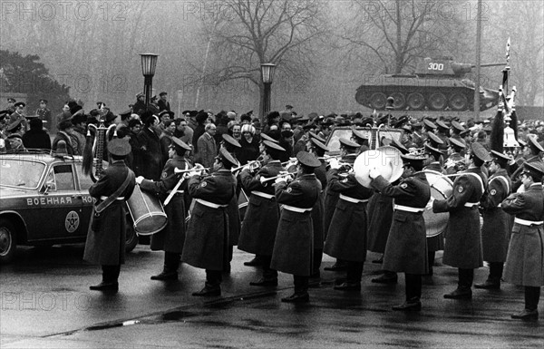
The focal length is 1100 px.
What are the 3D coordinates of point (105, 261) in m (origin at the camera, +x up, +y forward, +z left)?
(-0.95, 12.02, 1.82)

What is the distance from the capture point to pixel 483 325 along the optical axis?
10906mm

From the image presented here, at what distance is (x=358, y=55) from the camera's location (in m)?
51.8

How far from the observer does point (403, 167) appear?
39.3 feet

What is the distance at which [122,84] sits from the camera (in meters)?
47.2

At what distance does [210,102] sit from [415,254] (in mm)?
37712

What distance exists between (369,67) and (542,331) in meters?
42.3

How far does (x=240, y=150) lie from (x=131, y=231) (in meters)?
4.03

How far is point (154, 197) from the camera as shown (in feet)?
43.4

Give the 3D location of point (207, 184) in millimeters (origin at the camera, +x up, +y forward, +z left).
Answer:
(-109, 12047, 710)

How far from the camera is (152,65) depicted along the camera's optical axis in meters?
22.5

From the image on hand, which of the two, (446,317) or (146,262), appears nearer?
(446,317)

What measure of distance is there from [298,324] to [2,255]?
15.2 ft

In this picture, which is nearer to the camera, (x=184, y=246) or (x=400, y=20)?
(x=184, y=246)

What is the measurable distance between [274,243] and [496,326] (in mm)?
3070

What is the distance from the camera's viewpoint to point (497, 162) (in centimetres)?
1325

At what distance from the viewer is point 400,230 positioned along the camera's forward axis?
11.9 metres

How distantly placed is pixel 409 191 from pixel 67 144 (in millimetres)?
6912

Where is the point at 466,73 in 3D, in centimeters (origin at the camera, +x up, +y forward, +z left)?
(494, 5403, -955)

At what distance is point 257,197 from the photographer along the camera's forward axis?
13.2 meters

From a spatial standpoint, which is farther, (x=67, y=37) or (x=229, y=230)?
(x=67, y=37)

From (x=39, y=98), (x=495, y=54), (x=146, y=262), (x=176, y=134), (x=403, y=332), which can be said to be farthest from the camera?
(x=495, y=54)

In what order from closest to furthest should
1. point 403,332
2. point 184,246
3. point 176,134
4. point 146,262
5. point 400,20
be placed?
point 403,332, point 184,246, point 146,262, point 176,134, point 400,20
